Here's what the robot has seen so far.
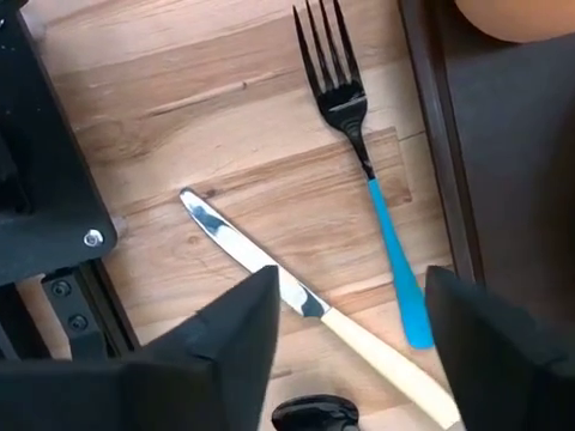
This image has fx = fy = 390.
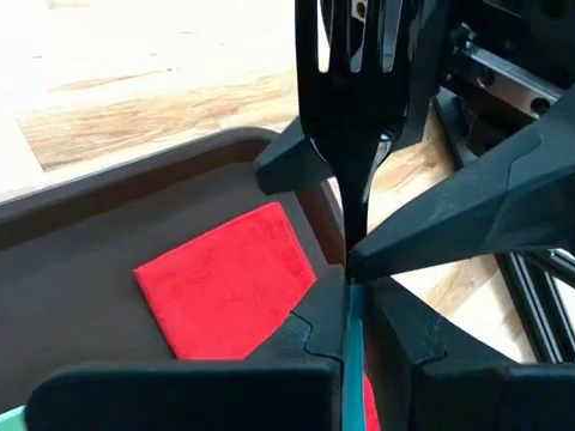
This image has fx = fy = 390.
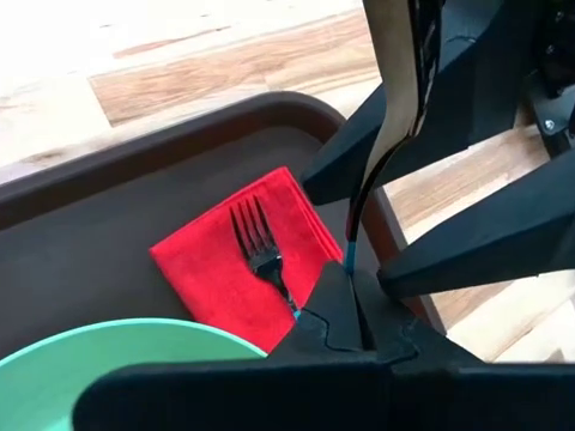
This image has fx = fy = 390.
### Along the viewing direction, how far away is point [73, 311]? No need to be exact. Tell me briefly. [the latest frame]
Somewhere near 259 mm.

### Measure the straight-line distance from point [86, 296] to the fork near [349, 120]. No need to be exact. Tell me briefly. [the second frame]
Straight line: 212 mm.

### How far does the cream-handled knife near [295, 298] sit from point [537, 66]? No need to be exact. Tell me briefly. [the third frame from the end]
roughly 182 mm

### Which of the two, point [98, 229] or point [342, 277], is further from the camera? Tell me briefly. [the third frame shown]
That's point [98, 229].

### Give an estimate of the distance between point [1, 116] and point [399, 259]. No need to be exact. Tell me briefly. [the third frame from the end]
210 mm or so.

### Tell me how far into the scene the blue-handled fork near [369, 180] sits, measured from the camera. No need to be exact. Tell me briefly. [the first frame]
Estimated at 207 mm.

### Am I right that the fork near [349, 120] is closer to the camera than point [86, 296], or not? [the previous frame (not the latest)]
yep

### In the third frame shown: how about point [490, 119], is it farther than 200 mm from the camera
nope

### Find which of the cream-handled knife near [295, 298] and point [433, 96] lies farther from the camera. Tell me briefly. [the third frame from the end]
The cream-handled knife near [295, 298], by depth.

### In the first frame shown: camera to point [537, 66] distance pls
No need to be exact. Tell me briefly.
I'd say 191 mm.

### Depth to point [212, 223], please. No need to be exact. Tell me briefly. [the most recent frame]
Roughly 280 mm from the viewpoint.

